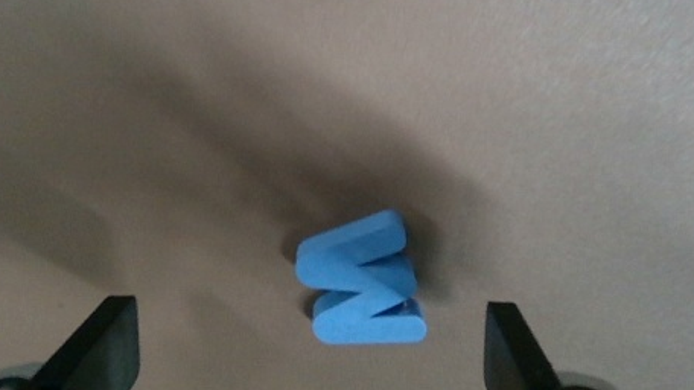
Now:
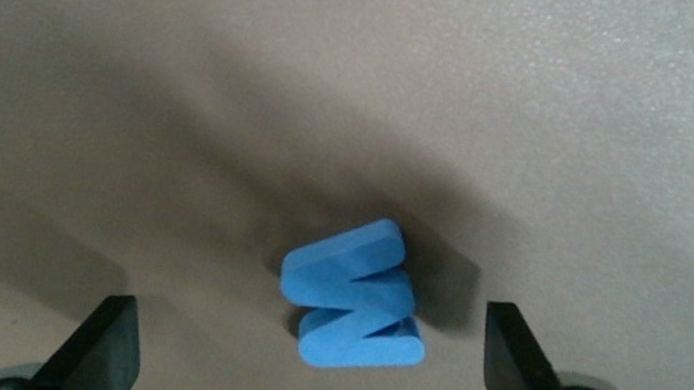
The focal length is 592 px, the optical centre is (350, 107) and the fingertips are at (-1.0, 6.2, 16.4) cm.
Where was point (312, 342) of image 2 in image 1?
[324, 321]
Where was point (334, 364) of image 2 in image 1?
[344, 342]
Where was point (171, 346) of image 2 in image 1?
[185, 321]
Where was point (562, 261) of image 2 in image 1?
[551, 246]
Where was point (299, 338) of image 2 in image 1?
[312, 318]
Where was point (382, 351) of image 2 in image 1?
[388, 329]
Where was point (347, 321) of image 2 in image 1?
[355, 302]
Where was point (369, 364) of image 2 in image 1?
[376, 342]
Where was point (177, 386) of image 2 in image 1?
[198, 359]
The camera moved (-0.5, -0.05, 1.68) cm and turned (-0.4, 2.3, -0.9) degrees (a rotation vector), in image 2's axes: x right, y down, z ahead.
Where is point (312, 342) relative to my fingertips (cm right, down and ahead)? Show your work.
Same point in image 1: (324, 321)
Lens distortion: small
Without the rotation = (324, 321) rotated by (0.4, -2.3, 0.9) degrees = (297, 316)
Shift in y = 316 − 342 = -26 px
Pixels from centre = 316 − 107 = 209 px
Depth = (focal length × move down − pixels from centre × move ahead) / shift = (592 × (-0.05) − 209 × 1.68) / (-26) = (-29.6 − 351.12) / (-26) = -380.72 / (-26) = 14.6 cm
Right of the camera = (x − centre x) × depth / focal length = (312 − 350) × 14.6 / 592 = -0.9 cm
Down from the camera = (y − centre y) × depth / focal length = (342 − 107) × 14.6 / 592 = 5.8 cm
Offset = (right, down, depth) − fingertips = (-0.9, 5.8, 14.6) − (-1.0, 6.2, 16.4) = (0.1, -0.4, -1.8) cm
Between the fingers? yes
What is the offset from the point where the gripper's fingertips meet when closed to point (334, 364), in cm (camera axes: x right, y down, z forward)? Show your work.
Same point in image 1: (344, 342)
Lens distortion: small
Without the rotation = (344, 342) rotated by (0.4, -2.3, 0.9) degrees = (317, 337)
Shift in y = 337 − 364 = -27 px
Pixels from centre = 337 − 107 = 230 px
Depth = (focal length × move down − pixels from centre × move ahead) / shift = (592 × (-0.05) − 230 × 1.68) / (-27) = (-29.6 − 386.4) / (-27) = -416 / (-27) = 15.4 cm
Right of the camera = (x − centre x) × depth / focal length = (334 − 350) × 15.4 / 592 = -0.4 cm
Down from the camera = (y − centre y) × depth / focal length = (364 − 107) × 15.4 / 592 = 6.7 cm
Offset = (right, down, depth) − fingertips = (-0.4, 6.7, 15.4) − (-1.0, 6.2, 16.4) = (0.6, 0.5, -1.0) cm
Between the fingers? yes
